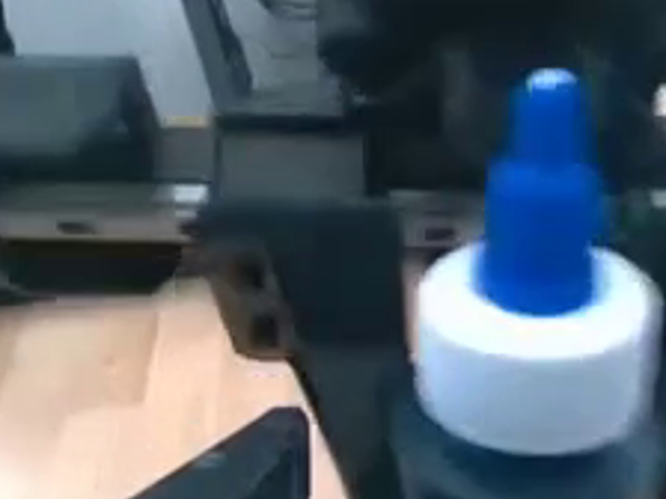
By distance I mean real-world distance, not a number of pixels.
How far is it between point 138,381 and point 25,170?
0.460 meters

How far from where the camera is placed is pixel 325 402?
14.0cm

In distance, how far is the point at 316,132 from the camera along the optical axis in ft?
0.501

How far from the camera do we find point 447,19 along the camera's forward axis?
146 millimetres

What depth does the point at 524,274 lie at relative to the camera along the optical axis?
4.01 inches

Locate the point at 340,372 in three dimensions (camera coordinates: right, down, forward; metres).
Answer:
(0.001, 0.018, 0.142)

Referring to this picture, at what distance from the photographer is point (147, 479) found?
0.535 metres

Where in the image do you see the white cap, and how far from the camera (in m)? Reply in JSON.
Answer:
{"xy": [536, 363], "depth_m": 0.099}

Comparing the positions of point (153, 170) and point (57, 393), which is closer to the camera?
point (153, 170)

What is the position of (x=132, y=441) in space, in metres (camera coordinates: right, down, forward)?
(-0.113, 0.110, 0.560)

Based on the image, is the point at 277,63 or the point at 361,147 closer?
the point at 361,147

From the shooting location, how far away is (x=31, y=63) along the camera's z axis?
14.6 centimetres

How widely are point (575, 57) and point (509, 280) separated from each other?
0.060 metres

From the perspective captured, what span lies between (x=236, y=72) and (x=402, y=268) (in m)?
2.067

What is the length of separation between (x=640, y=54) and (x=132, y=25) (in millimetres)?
2980

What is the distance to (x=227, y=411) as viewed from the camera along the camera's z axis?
1.847 ft

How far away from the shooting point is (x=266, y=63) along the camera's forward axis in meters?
2.245

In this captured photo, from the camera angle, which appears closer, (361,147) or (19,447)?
(361,147)
